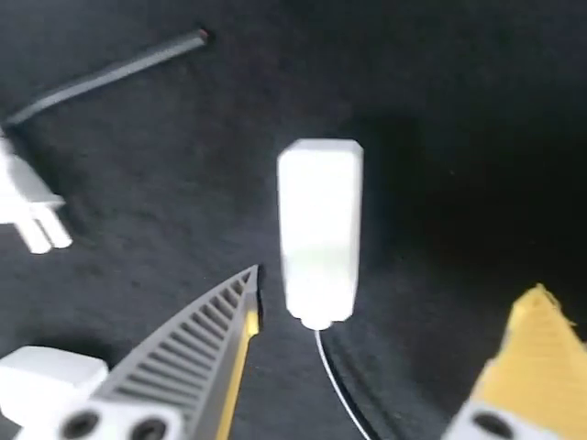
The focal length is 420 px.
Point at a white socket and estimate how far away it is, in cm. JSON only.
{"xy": [320, 229], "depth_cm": 11.3}
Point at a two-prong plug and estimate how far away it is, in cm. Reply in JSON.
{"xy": [27, 206], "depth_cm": 15.5}
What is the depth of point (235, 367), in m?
0.100
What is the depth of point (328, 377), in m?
0.155
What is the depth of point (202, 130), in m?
0.146
